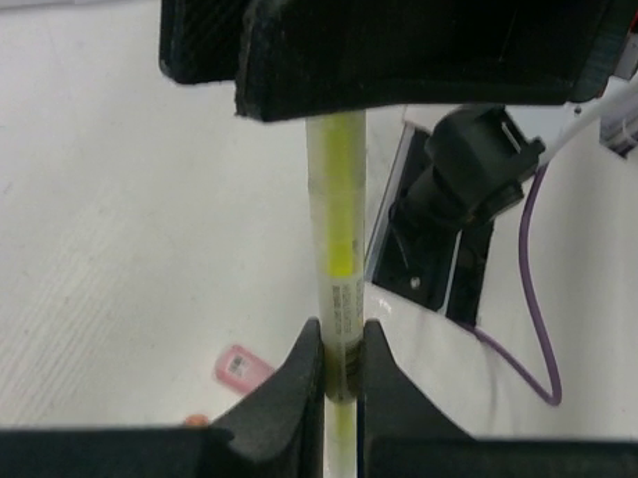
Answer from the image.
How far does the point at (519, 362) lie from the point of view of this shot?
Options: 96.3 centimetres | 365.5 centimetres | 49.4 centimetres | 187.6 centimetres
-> 49.4 centimetres
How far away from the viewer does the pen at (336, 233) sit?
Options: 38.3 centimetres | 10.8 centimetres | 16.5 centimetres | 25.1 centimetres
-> 10.8 centimetres
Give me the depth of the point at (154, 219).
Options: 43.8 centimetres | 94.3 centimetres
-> 43.8 centimetres
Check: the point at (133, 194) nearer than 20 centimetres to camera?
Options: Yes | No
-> No
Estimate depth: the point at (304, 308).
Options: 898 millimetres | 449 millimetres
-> 449 millimetres
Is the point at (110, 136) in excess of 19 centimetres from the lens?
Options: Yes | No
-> Yes
